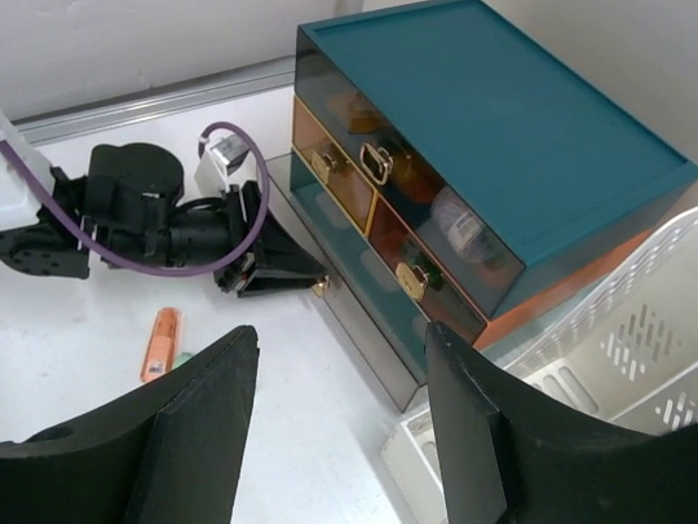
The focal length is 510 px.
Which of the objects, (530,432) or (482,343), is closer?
(530,432)

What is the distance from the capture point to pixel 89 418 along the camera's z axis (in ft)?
0.273

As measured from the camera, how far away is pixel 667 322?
44.5 centimetres

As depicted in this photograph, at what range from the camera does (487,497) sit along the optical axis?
0.250ft

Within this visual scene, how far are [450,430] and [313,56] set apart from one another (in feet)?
1.496

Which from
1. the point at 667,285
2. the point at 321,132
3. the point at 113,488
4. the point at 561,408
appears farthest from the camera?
the point at 321,132

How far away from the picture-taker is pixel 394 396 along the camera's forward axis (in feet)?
1.729

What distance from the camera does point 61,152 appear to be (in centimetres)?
67.2

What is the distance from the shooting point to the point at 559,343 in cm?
48.2

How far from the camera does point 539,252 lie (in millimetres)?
356

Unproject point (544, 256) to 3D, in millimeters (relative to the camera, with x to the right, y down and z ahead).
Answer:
(138, -4, 356)

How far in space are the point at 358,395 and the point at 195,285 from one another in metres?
0.219

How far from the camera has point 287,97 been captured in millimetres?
802

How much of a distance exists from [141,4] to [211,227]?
0.459 metres

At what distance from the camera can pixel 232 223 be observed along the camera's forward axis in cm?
48.4

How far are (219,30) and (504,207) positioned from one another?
650 mm

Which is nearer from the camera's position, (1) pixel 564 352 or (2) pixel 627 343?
(2) pixel 627 343

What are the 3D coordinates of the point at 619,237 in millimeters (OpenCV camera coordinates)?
(234, -21, 435)

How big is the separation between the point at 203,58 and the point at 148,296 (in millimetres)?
480

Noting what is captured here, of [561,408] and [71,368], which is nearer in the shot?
[561,408]

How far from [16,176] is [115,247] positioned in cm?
9.2

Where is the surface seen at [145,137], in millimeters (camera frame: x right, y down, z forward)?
(-280, -170, 707)

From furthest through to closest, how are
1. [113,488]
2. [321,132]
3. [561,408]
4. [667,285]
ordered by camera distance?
1. [321,132]
2. [667,285]
3. [561,408]
4. [113,488]
